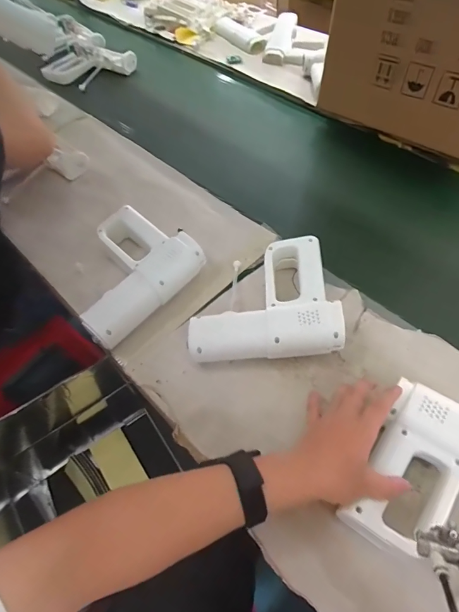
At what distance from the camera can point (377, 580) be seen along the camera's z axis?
0.387 metres

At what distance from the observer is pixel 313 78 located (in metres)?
0.985

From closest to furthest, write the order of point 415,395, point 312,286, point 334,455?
point 334,455, point 415,395, point 312,286

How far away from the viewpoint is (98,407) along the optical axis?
1.084 meters

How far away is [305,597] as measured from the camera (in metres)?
0.383

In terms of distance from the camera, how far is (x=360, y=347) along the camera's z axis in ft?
1.740

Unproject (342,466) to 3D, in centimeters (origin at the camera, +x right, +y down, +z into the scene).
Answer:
(11.7, 16.6, 37.9)

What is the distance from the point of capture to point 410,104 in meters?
0.703

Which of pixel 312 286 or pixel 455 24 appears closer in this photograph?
pixel 312 286

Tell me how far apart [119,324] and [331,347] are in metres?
0.304

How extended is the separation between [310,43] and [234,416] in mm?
1209

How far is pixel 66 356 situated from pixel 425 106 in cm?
124.1

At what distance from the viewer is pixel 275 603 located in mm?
955

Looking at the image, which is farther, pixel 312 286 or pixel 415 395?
pixel 312 286

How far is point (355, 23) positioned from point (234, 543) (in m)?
0.993

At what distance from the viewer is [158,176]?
688 millimetres

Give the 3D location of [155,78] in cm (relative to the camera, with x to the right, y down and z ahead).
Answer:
(-24.6, -76.1, 122.9)

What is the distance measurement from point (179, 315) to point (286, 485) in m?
0.308

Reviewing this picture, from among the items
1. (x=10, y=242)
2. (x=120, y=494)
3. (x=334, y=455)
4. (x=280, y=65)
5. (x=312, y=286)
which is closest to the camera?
(x=120, y=494)

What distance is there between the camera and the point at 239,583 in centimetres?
61.9

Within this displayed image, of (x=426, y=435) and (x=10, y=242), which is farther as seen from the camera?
(x=10, y=242)

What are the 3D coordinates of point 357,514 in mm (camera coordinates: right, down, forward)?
(131, 212, 375)

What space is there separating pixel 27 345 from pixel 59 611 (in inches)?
31.18
